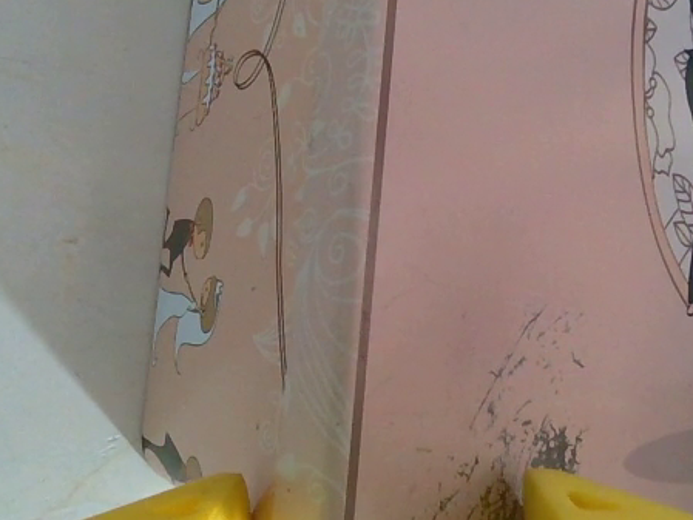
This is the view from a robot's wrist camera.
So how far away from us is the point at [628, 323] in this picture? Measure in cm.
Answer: 11.0 centimetres
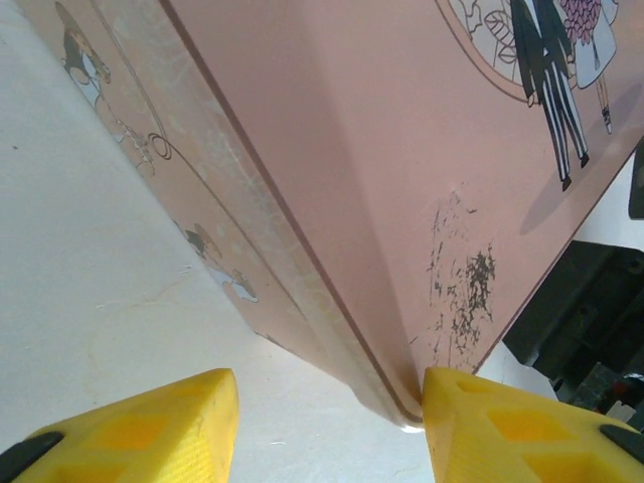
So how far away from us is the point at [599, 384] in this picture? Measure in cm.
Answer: 16.1 centimetres
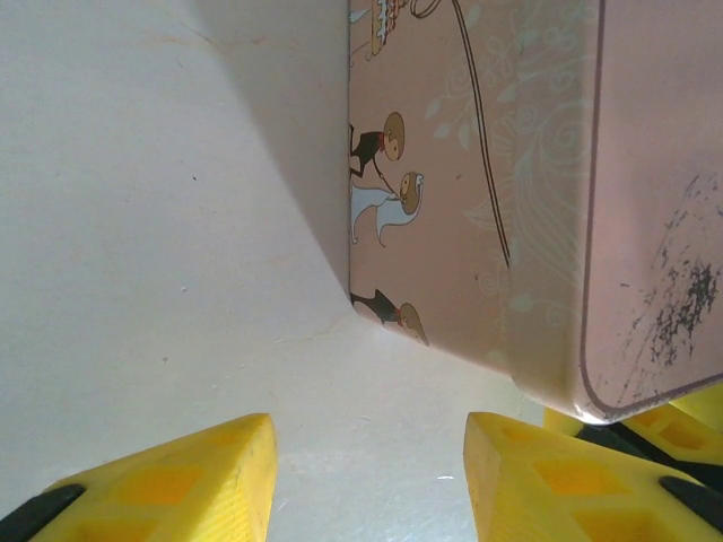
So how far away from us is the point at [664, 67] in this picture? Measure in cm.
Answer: 7.7 centimetres
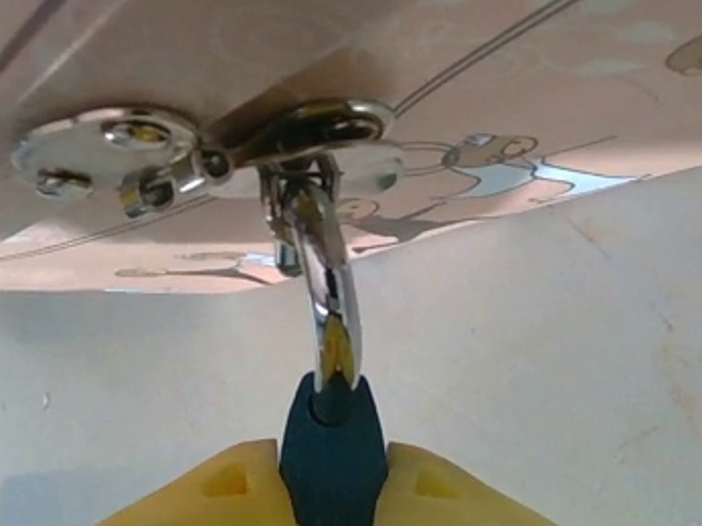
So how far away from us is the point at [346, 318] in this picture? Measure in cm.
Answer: 8.2 centimetres
